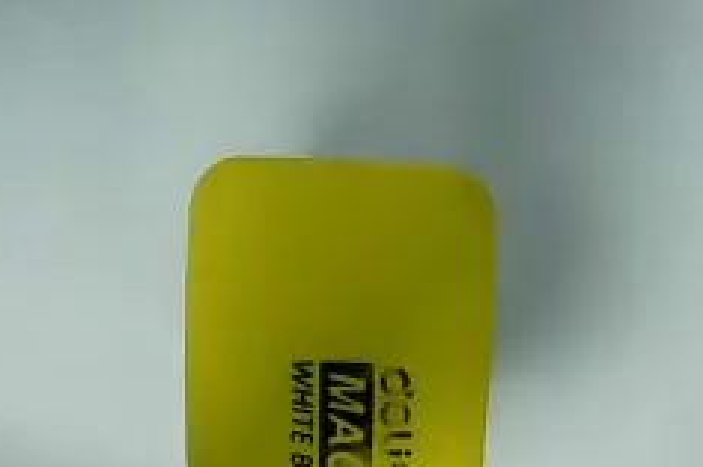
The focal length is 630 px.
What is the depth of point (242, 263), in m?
0.089
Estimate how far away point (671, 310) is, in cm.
18.5
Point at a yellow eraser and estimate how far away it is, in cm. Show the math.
Pixel: (344, 275)
Edges: (189, 458), (481, 458)
Size in pixels = 481 − 189 = 292 px
True size ≈ 4.3 cm
Distance = focal length × true size ÷ size in pixels = 630 × 4.3 ÷ 292 = 9.3 cm
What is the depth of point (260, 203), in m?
0.090
